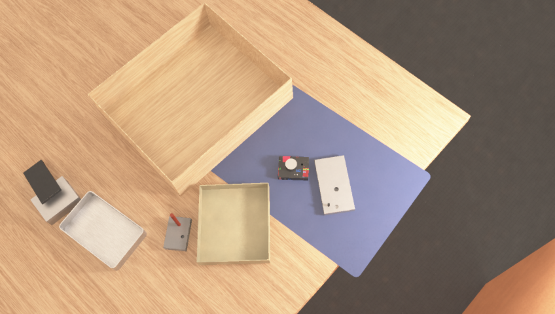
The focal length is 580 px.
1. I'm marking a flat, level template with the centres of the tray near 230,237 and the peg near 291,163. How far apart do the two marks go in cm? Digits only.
17
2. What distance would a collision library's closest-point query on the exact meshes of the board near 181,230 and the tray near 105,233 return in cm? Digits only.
4
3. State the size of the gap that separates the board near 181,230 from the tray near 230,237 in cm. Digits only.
2
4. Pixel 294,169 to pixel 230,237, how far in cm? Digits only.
19
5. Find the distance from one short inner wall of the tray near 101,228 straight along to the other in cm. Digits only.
15
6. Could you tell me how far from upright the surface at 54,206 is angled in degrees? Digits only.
90
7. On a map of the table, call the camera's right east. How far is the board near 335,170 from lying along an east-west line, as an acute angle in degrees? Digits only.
82
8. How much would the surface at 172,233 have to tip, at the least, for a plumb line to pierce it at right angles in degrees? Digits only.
0
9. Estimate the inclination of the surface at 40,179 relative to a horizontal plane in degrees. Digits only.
20
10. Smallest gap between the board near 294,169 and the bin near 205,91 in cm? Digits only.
8
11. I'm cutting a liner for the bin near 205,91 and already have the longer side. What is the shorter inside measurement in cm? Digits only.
27
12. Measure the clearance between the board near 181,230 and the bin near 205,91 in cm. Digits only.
5
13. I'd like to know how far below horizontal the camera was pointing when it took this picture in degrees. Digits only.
67
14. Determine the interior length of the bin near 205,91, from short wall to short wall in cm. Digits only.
32
